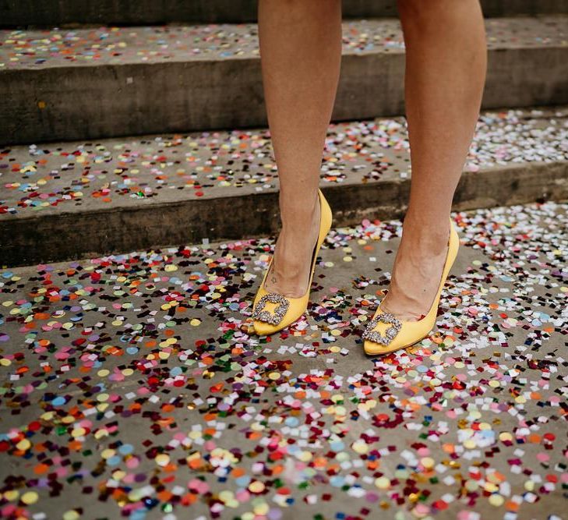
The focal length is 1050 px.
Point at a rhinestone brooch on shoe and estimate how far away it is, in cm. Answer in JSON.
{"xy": [387, 333], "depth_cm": 138.7}
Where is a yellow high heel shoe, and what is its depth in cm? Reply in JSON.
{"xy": [279, 303], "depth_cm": 143.2}
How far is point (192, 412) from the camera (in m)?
1.281
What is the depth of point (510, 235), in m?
1.709
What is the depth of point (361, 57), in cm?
187.4
